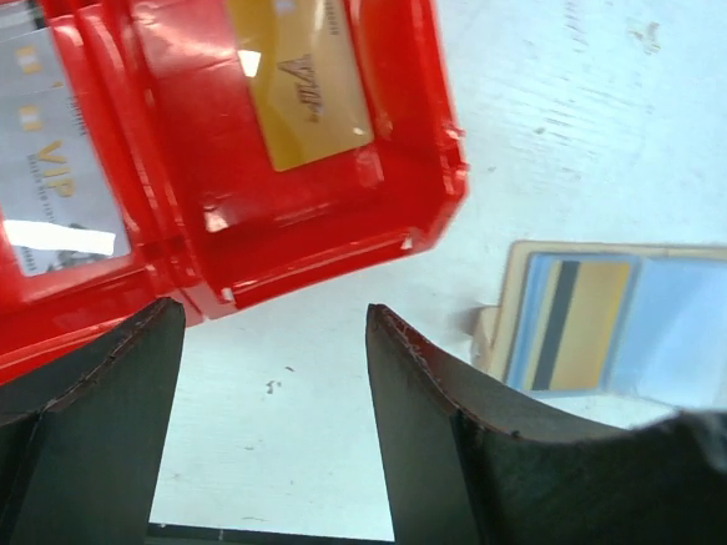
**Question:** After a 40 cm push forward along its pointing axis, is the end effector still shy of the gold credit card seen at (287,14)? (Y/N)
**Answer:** N

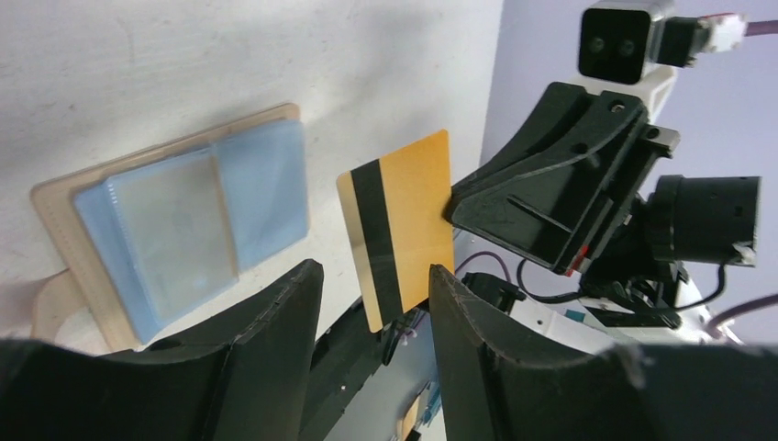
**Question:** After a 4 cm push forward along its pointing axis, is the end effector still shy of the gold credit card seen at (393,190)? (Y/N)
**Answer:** N

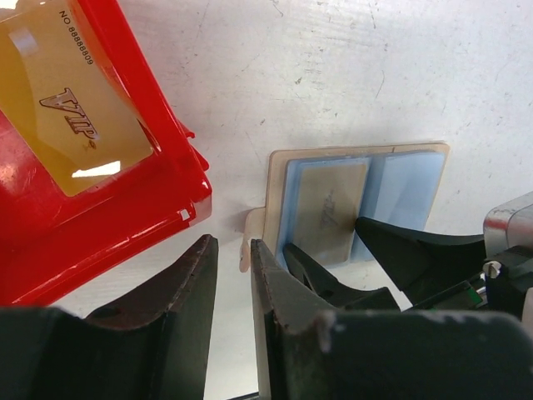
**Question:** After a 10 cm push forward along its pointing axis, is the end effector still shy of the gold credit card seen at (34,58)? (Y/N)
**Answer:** N

